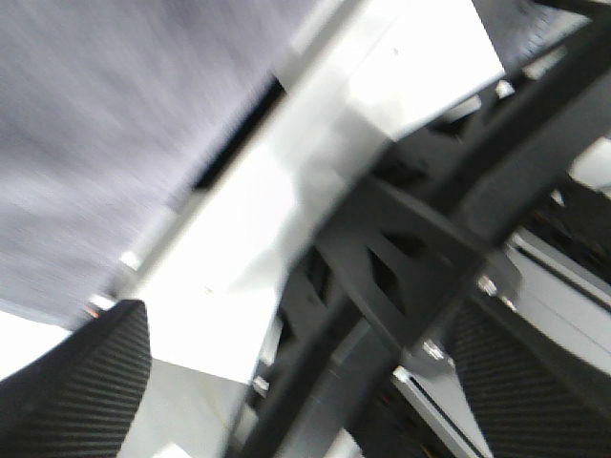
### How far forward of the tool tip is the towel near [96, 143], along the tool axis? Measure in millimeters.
71

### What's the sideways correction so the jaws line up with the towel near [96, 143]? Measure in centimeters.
left by 7.5

